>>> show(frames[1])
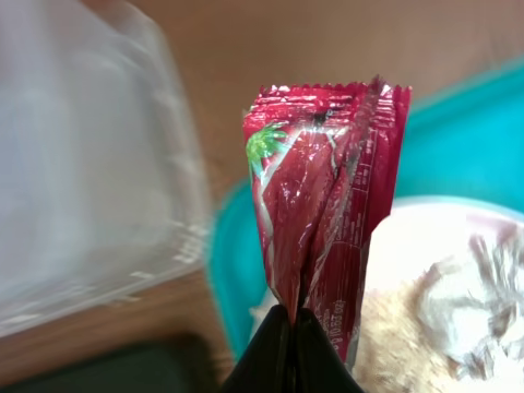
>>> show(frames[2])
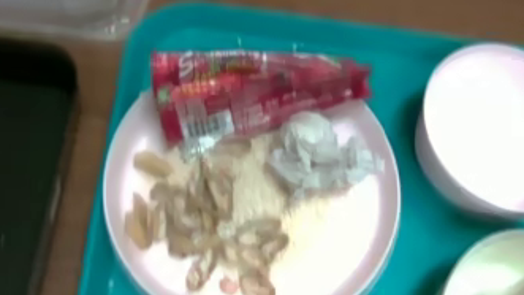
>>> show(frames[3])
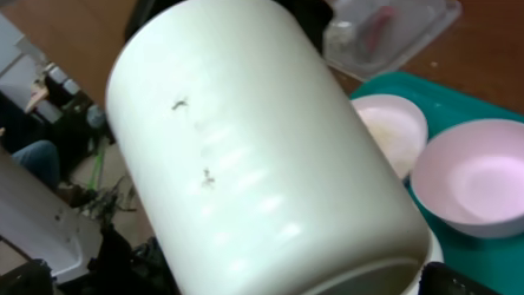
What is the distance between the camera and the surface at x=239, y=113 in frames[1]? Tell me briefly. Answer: 23.8 centimetres, roughly.
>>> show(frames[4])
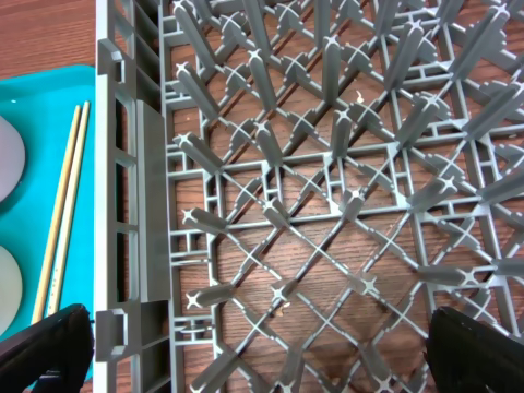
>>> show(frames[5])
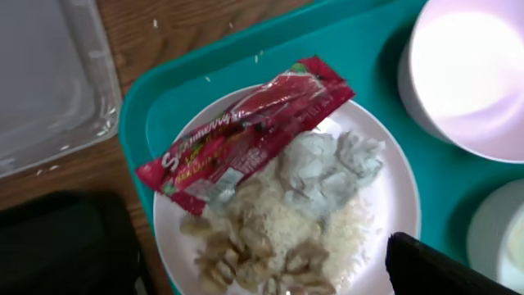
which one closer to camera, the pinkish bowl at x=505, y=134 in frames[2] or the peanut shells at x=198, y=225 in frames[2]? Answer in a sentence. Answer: It looks like the peanut shells is nearer.
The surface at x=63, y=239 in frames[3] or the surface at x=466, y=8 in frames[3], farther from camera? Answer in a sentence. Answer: That's the surface at x=466, y=8 in frames[3].
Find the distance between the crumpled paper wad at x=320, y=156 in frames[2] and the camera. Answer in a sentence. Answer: It's roughly 31.3 centimetres from the lens.
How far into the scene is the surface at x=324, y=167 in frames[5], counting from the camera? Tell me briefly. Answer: Somewhere near 16.7 centimetres.
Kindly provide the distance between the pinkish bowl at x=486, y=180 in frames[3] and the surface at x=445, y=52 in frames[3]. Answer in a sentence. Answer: It's about 24.2 centimetres.
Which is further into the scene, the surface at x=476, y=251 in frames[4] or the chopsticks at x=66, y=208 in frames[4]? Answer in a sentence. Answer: It would be the chopsticks at x=66, y=208 in frames[4].
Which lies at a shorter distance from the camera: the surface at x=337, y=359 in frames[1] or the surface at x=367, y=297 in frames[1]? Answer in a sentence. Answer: The nearer one is the surface at x=337, y=359 in frames[1].
